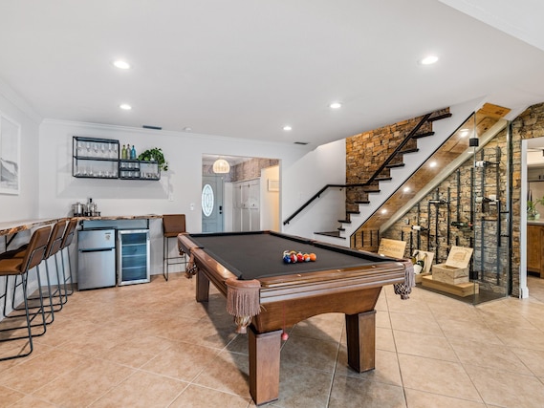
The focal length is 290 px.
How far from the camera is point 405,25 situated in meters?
2.00

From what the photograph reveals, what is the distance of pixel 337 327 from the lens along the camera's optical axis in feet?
9.80

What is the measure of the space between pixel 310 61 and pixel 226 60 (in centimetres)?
74

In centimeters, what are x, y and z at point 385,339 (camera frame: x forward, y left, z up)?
(271, -106, -127)

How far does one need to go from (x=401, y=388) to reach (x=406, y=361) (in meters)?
0.39

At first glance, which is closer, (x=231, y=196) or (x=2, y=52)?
(x=2, y=52)

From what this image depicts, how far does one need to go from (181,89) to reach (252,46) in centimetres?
123

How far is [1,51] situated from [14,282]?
238 cm

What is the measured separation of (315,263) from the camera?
7.13 feet

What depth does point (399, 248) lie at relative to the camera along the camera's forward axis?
5498mm

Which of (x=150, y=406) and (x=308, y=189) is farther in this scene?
(x=308, y=189)

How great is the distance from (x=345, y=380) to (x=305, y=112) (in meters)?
3.16

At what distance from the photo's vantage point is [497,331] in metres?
2.90

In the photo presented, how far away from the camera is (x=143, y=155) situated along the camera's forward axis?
474 cm

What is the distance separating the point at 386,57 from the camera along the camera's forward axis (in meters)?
2.46

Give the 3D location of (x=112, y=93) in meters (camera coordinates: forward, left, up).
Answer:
(3.27, 1.82, 1.26)

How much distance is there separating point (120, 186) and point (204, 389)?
12.6ft

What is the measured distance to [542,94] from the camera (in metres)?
3.30

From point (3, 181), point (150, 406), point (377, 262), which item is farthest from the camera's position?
point (3, 181)

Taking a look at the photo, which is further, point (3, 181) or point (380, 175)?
point (380, 175)

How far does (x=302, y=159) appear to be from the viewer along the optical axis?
6342 mm

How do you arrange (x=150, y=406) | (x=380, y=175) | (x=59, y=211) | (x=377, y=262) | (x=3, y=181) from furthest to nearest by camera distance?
(x=380, y=175), (x=59, y=211), (x=3, y=181), (x=377, y=262), (x=150, y=406)

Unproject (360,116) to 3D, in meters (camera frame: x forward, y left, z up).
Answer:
(4.14, -1.27, 1.26)
